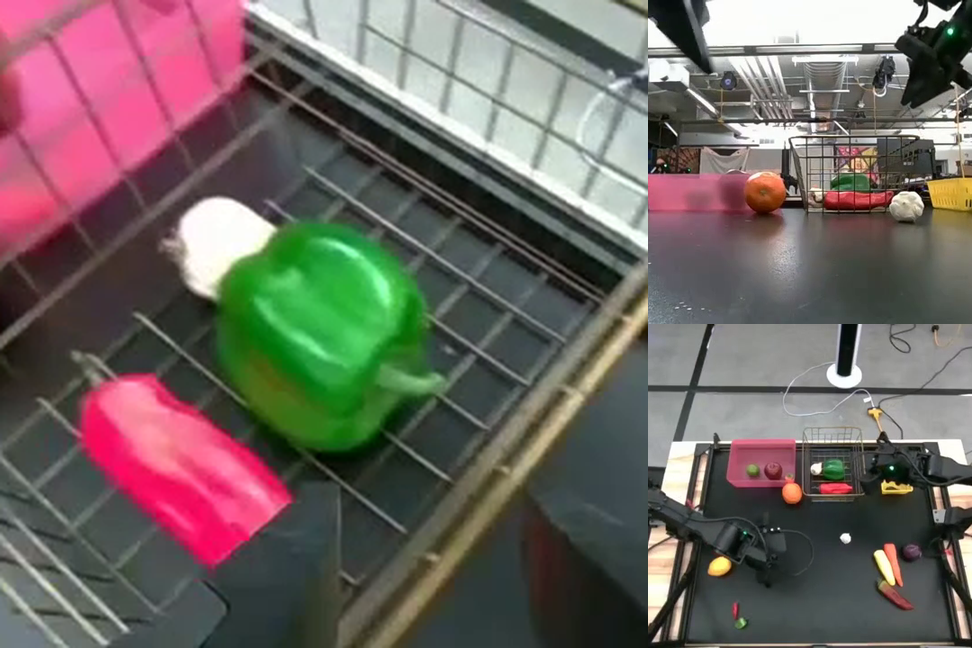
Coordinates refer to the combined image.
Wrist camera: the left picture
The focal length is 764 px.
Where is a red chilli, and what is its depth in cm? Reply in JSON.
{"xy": [183, 467], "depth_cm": 28.4}
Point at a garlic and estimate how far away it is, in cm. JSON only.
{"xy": [217, 234], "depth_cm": 32.2}
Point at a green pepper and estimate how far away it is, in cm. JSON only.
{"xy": [315, 332], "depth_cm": 26.5}
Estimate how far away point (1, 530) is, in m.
0.306
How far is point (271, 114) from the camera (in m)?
0.404
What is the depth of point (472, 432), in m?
0.324
